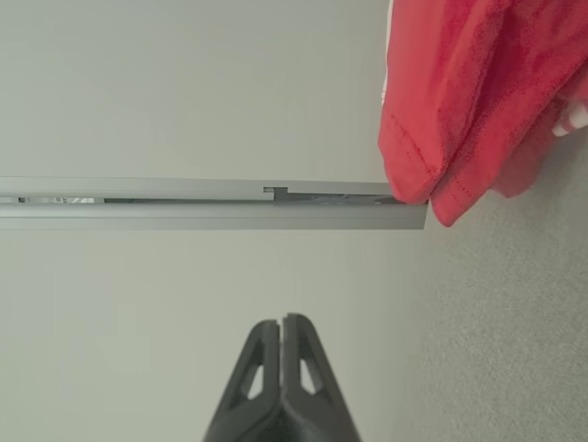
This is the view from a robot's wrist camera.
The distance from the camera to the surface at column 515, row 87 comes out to 20.1 cm.
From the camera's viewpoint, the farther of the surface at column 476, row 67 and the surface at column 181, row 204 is the surface at column 181, row 204.
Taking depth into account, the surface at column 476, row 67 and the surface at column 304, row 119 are 50.1 cm apart.
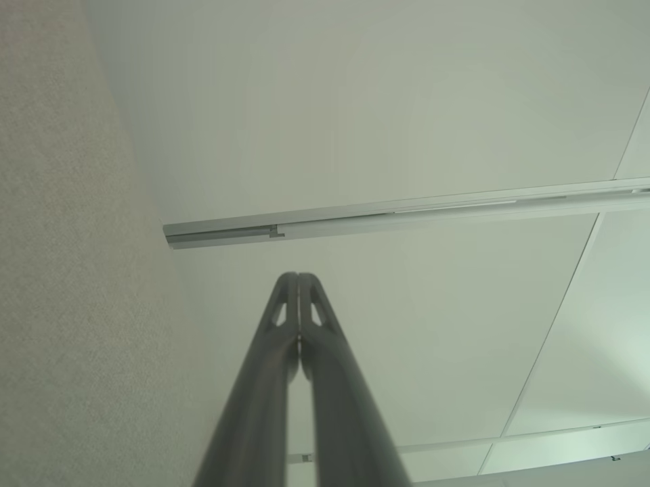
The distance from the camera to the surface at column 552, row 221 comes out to 78.7 cm.
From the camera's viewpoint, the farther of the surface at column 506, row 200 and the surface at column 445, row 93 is the surface at column 506, row 200.
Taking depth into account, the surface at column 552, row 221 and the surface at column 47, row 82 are 91.3 cm apart.
